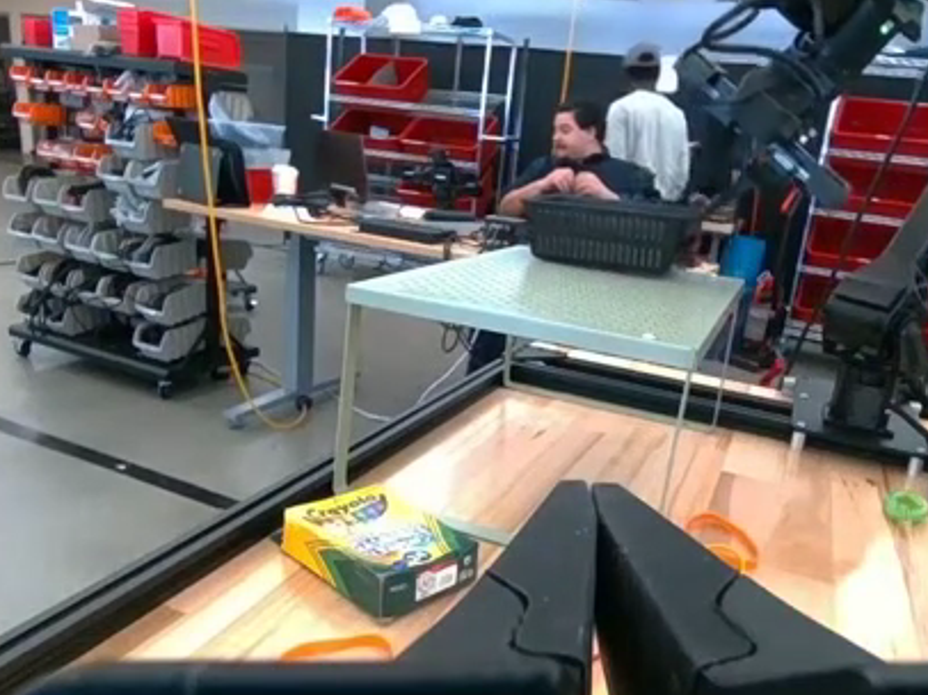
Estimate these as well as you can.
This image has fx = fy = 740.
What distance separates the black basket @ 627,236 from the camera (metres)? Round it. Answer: 0.63 m
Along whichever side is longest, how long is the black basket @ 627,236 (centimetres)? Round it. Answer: 14 cm
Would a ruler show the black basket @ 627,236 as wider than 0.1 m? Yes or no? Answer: no
